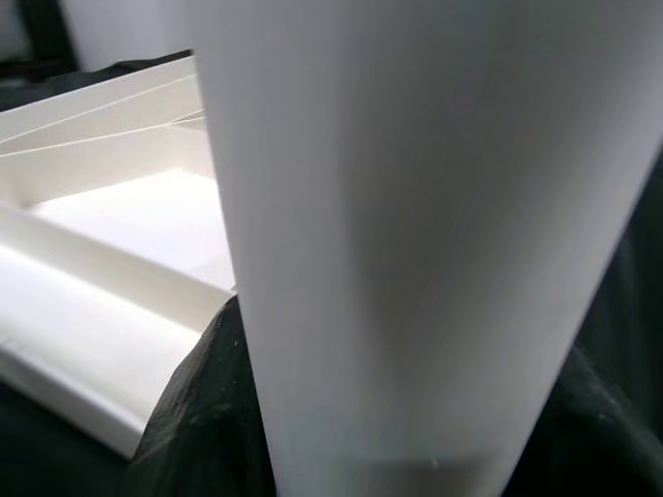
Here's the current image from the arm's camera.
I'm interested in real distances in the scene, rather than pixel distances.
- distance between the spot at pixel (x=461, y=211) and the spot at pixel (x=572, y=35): 21 mm.
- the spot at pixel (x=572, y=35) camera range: 43 mm.
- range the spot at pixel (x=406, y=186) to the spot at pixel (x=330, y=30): 19 mm.
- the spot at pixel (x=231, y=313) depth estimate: 70 mm.
